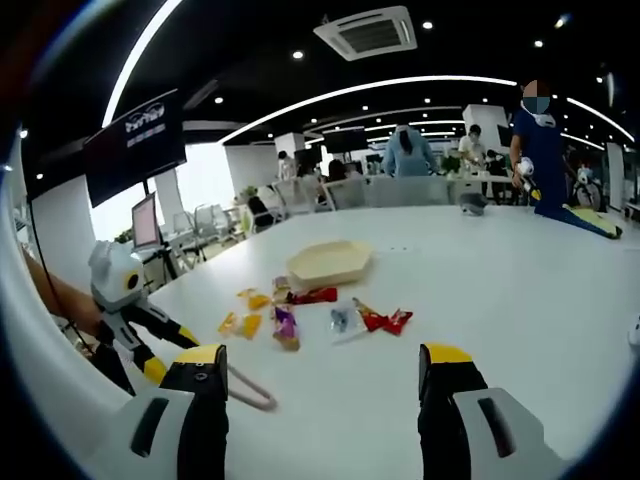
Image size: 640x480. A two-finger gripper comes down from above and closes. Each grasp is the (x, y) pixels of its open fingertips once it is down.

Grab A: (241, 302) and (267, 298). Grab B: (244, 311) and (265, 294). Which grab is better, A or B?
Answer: B

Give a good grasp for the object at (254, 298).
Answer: [[240, 307], [266, 293]]

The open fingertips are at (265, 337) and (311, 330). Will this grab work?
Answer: Yes

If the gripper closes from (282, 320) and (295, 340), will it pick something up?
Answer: No

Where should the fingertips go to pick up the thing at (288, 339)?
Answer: [[270, 332], [303, 327]]

